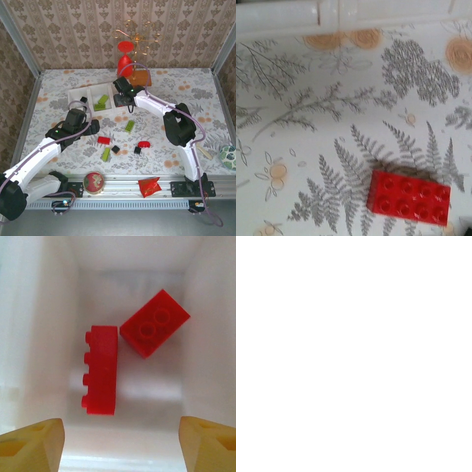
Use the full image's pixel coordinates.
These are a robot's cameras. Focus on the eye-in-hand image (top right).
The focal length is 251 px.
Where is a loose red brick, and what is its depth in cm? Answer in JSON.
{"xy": [408, 197], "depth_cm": 19.8}
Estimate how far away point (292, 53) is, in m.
0.226
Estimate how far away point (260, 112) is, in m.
0.209
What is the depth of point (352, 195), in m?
0.208
